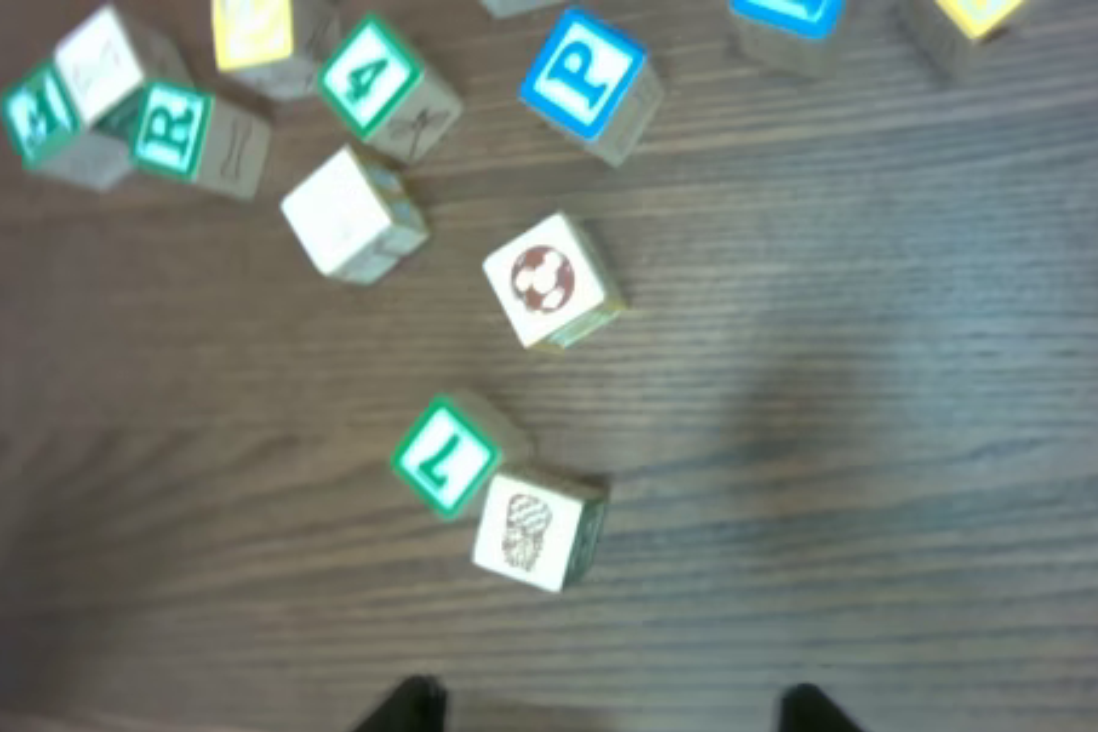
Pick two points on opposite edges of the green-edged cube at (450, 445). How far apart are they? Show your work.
True size ~ 2.9 cm
Edge pixels: (422, 418), (487, 480)
Apparent size = sqrt((487 - 422)**2 + (480 - 418)**2) = 90 px
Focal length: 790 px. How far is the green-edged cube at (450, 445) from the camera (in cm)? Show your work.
Depth = focal length * true size / apparent size = 790 * 2.9 / 90 = 25.5 cm
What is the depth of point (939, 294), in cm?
23.9
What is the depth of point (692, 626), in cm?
26.2
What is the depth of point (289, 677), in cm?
30.3
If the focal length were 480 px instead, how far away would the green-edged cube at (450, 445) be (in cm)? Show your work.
Depth = focal length * true size / apparent size = 480 * 2.9 / 90 = 15.5 cm
